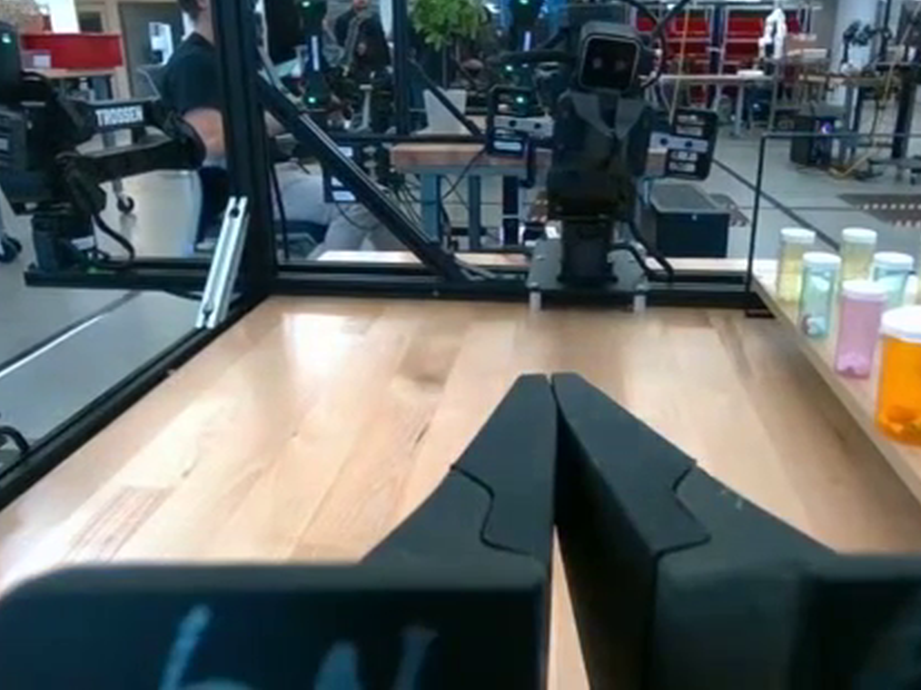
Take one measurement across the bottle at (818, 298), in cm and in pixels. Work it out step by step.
Actual span ≈ 6.4 cm
Edges: (814, 337), (823, 255)
Span in pixels = √((823 − 814)² + (337 − 255)²) = 82 px
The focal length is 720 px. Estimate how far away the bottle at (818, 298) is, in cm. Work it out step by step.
Depth = focal length × actual span ÷ span in pixels = 720 × 6.4 ÷ 82 = 56.2 cm
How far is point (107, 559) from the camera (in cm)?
38.1
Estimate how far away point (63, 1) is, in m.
4.36
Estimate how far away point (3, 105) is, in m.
0.80
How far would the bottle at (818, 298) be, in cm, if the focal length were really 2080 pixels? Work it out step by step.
Depth = focal length × actual span ÷ span in pixels = 2080 × 6.4 ÷ 82 = 162.3 cm
